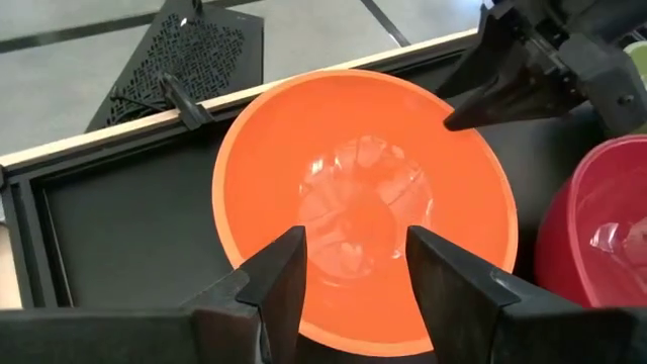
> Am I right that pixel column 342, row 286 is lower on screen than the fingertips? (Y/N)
Y.
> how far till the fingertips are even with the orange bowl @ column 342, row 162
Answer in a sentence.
The approach depth from the fingertips to the orange bowl @ column 342, row 162 is about 8.3 in.
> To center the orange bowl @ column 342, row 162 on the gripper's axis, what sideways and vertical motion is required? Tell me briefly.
Move 0.2 in right and 1.2 in down.
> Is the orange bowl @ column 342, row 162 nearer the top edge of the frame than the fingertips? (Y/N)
Y.
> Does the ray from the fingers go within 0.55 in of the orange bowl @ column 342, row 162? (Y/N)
N.
